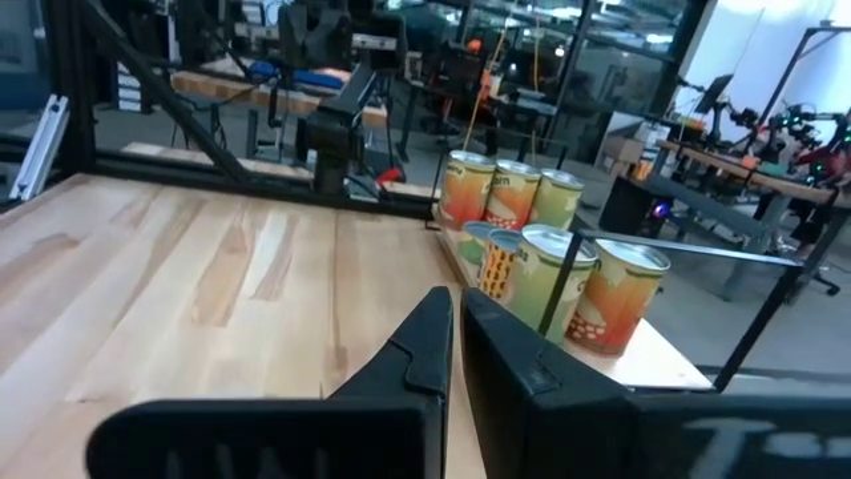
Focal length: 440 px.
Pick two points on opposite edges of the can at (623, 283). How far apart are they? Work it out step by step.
Actual size: about 10.7 cm
Endpoints: (600, 353), (636, 245)
Size in the image = sqrt((636 - 600)^2 + (353 - 245)^2) = 114 px
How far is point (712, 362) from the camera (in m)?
2.098
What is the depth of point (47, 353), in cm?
32.8
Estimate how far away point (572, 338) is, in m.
0.412
